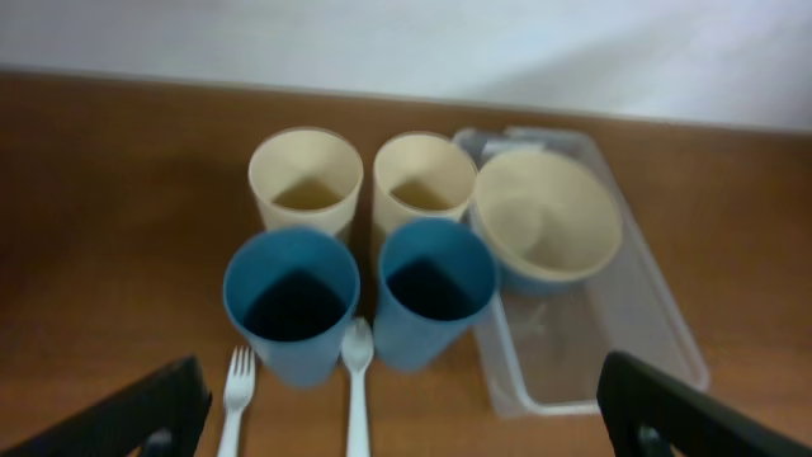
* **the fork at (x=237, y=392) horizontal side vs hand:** Left
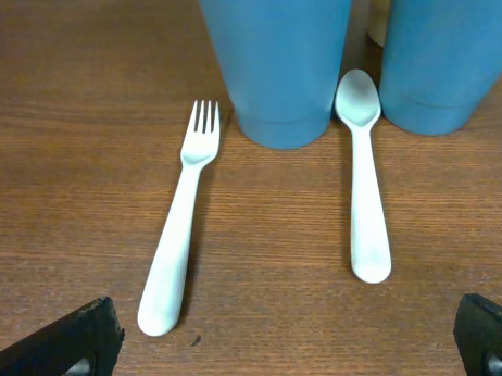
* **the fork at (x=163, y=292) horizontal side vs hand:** Left
